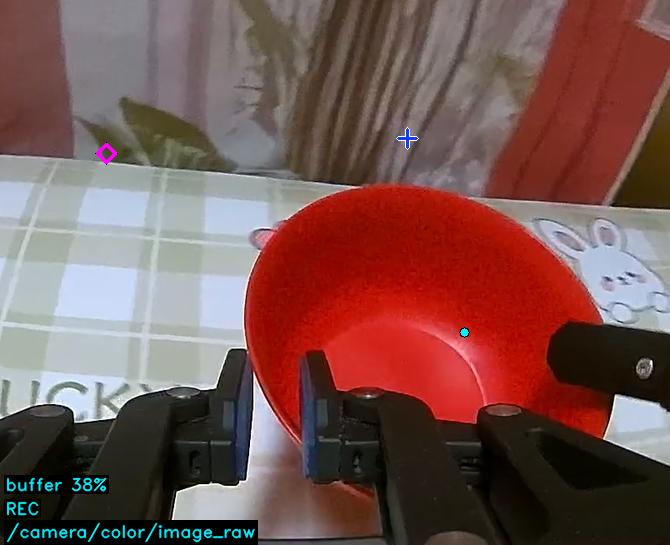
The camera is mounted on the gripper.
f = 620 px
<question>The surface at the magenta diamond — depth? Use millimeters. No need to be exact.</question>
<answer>Measured from the camera, the surface at the magenta diamond is 321 mm away.</answer>
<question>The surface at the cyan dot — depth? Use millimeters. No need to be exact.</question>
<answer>In this image, the depth of the surface at the cyan dot is roughly 233 mm.</answer>
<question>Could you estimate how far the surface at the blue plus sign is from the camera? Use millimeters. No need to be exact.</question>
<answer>The camera is separated from the surface at the blue plus sign by 336 mm.</answer>
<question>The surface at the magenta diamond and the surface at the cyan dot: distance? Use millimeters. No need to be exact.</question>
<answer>From the surface at the magenta diamond to the surface at the cyan dot it is 214 mm.</answer>
